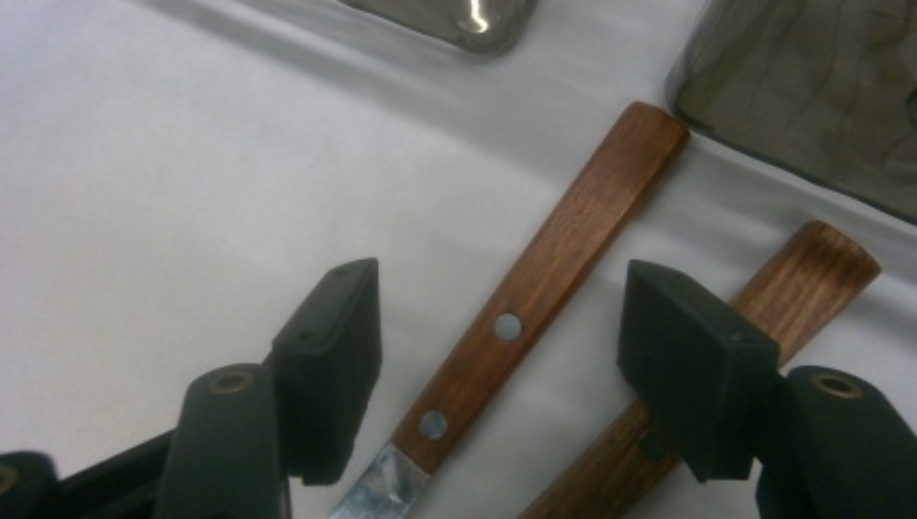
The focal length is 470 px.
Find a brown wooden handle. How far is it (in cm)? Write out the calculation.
Location: (641, 145)
Endpoints: (411, 458), (665, 113)
Span in pixels = sqrt((665 - 411)^2 + (458 - 113)^2) = 428 px
Physical span: about 9.7 cm
Distance = focal length * physical span / span in pixels = 470 * 9.7 / 428 = 10.7 cm
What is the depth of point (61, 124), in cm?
14.4
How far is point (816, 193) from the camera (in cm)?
11.0
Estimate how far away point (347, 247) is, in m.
0.125
